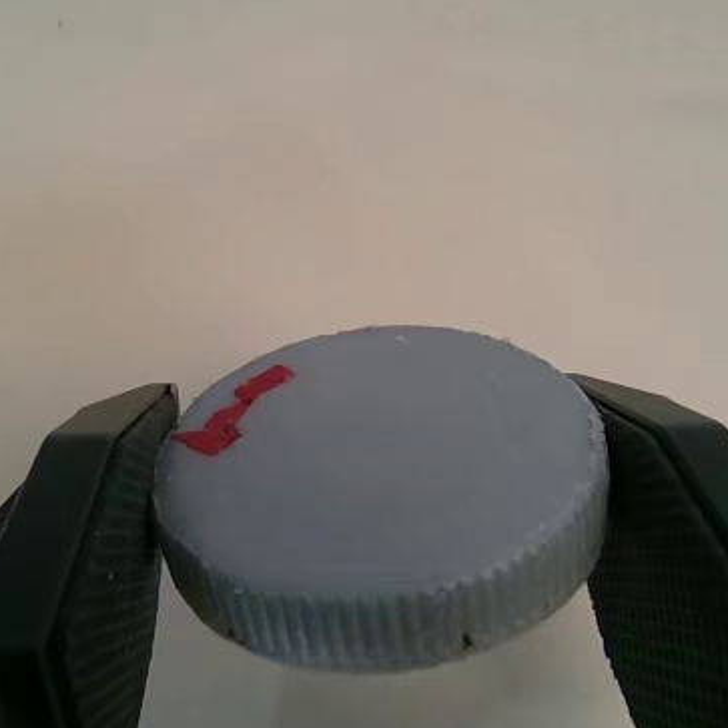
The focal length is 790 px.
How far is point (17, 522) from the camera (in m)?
0.07
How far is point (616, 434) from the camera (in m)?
0.08
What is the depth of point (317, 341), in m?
0.10
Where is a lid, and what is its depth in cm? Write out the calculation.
Pixel: (386, 490)
Edge pixels: (155, 499), (606, 499)
Size in pixels = 606 - 155 = 451 px
True size ≈ 4.4 cm
Distance from the camera = focal length * true size / size in pixels = 790 * 4.4 / 451 = 7.7 cm
